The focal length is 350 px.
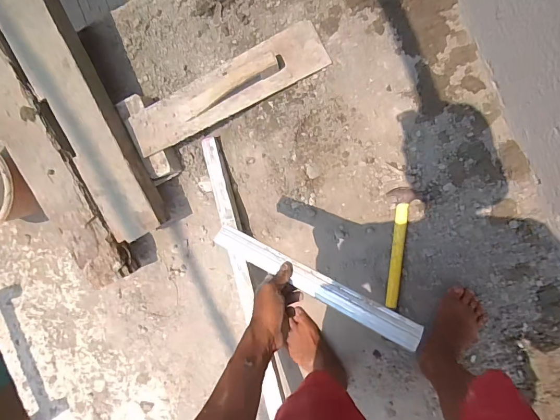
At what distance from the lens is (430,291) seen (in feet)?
2.60

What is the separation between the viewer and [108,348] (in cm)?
101.0

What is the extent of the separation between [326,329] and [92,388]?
0.72 meters

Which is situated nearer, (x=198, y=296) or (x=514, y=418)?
(x=514, y=418)

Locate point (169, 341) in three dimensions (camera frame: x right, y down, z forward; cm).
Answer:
(-30.0, 35.6, 96.3)

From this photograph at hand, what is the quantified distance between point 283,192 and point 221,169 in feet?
0.52

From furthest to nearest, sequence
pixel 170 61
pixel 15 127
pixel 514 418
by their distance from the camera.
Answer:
pixel 170 61 > pixel 15 127 > pixel 514 418

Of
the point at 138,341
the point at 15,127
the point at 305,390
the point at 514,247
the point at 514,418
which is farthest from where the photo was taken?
the point at 138,341

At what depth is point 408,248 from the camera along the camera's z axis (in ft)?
2.64

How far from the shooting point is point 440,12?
2.325ft

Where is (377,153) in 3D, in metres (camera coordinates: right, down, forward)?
(0.220, -0.127, 0.798)

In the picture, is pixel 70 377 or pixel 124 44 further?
pixel 70 377

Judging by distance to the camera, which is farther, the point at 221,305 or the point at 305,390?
the point at 221,305

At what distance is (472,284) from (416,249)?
13.2 cm

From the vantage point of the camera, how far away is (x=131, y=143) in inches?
32.51

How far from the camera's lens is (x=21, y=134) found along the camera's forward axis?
79.2cm

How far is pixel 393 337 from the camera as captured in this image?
491 mm

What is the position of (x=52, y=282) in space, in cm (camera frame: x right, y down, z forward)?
(-66.0, 21.0, 103.0)

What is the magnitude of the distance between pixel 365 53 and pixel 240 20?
30.9cm

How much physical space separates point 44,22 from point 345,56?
25.32 inches

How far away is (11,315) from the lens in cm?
106.7

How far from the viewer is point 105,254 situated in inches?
33.07

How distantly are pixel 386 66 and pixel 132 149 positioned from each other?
601 millimetres
